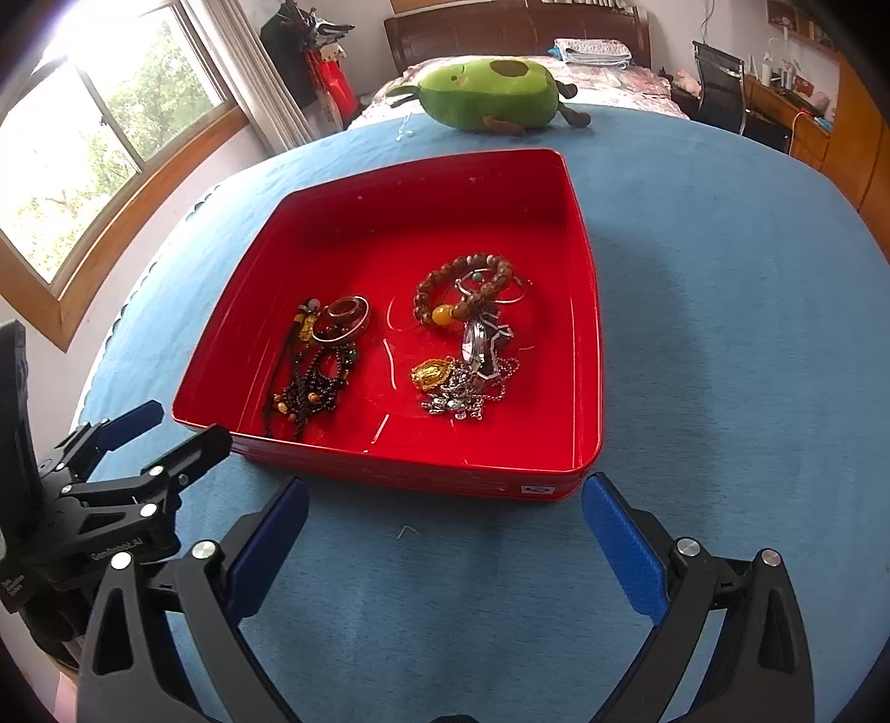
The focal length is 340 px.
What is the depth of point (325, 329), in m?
0.250
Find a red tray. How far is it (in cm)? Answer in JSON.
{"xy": [369, 234], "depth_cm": 29.8}
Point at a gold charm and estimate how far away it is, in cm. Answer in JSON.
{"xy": [428, 375], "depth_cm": 20.7}
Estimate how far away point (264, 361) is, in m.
0.256
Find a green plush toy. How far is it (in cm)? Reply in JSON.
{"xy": [502, 96], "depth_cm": 29.5}
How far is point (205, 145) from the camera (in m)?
1.052
